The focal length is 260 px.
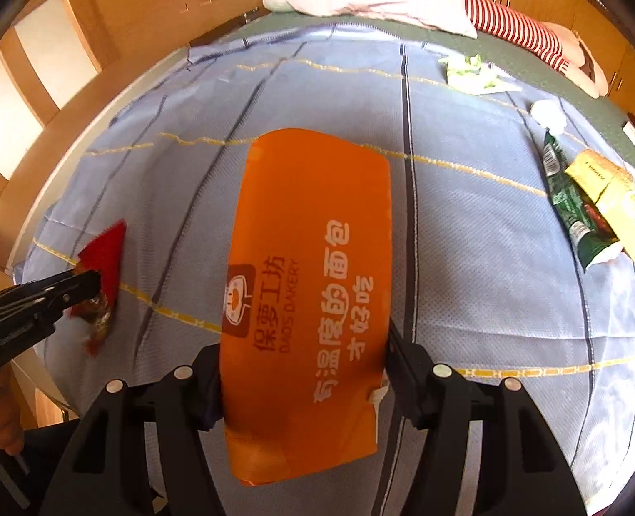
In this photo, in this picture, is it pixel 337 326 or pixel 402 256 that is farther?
pixel 402 256

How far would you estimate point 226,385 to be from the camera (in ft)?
0.239

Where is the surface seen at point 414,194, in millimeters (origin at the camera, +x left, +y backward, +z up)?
(-70, -172, 46)

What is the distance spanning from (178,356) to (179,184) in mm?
144

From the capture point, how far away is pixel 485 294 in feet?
0.450

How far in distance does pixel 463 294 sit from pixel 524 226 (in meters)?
0.090

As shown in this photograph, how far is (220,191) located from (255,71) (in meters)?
0.220

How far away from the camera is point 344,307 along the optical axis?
0.086 m

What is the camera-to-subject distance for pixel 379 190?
0.328 ft

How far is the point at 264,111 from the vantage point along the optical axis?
0.227 metres

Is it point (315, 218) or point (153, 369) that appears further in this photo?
point (153, 369)

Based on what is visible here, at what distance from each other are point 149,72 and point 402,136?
516 mm

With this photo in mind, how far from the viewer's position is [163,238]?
17.4cm

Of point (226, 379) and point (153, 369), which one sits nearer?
point (226, 379)

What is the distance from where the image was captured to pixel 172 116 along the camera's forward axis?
250 mm

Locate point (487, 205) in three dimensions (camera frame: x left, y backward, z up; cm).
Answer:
(-13.2, -16.3, 4.0)

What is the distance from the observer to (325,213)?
0.287 ft

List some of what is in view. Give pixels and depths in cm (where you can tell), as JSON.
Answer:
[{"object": "flat orange bakery bag", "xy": [310, 277], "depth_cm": 8.2}, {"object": "green wrapper", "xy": [568, 203]}, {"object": "white paper ball", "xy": [546, 110]}, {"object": "yellow packet", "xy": [605, 186]}, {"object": "striped doll", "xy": [526, 31]}]
